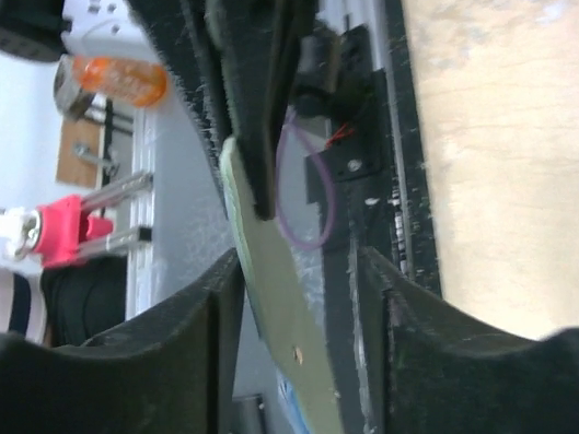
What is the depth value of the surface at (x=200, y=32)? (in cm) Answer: It's roughly 12.8 cm from the lens.
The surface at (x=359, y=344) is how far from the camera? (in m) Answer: 0.488 m from the camera.
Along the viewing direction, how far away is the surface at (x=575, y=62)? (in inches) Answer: Roughly 15.0 in from the viewpoint.
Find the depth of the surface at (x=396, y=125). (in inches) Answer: Maybe 19.7 in.
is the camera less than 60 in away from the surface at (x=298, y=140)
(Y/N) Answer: Y.
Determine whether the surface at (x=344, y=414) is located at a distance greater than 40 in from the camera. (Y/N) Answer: N.
